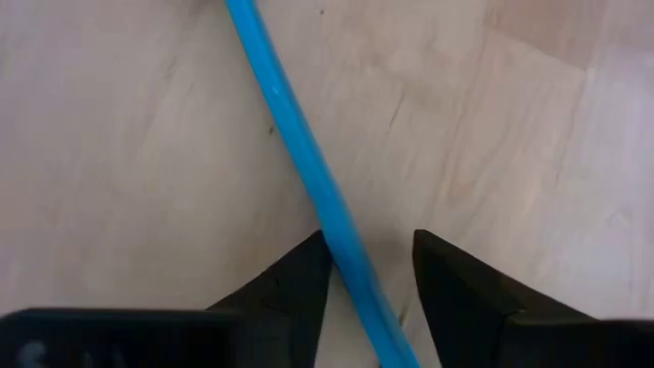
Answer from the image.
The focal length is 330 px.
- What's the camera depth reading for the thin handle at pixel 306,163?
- 97 mm
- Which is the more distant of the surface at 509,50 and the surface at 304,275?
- The surface at 509,50
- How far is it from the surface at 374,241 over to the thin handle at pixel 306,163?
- 35 mm
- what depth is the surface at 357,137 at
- 111 mm
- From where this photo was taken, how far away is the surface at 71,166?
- 98 mm
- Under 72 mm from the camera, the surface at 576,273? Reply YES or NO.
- NO
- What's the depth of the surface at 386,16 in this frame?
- 117 mm
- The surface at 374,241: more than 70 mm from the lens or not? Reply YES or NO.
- YES
